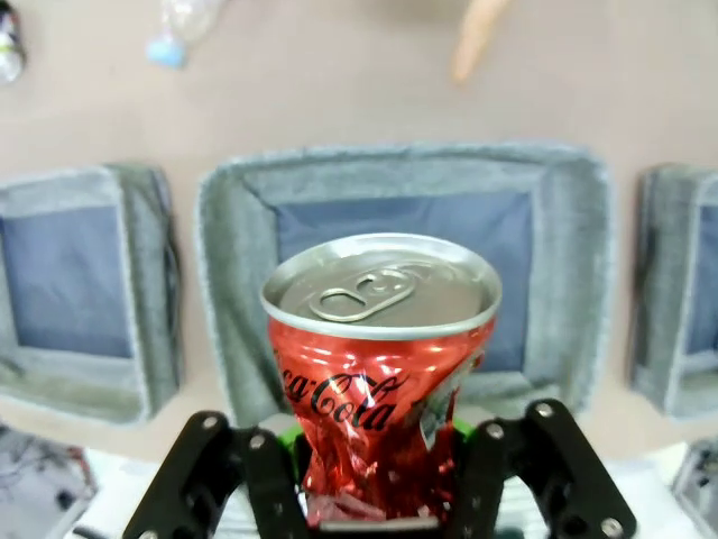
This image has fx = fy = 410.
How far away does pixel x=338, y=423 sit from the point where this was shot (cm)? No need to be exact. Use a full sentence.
Pixel x=338, y=423 is at a depth of 10 centimeters.
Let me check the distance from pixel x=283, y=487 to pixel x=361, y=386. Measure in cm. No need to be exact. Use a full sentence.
Measured point to point, pixel x=283, y=487 and pixel x=361, y=386 are 3 centimeters apart.
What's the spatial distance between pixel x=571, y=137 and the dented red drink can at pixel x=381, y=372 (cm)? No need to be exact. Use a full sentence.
The actual distance between pixel x=571, y=137 and the dented red drink can at pixel x=381, y=372 is close to 31 centimeters.
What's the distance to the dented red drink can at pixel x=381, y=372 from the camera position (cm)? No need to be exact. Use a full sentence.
The dented red drink can at pixel x=381, y=372 is at a depth of 10 centimeters.
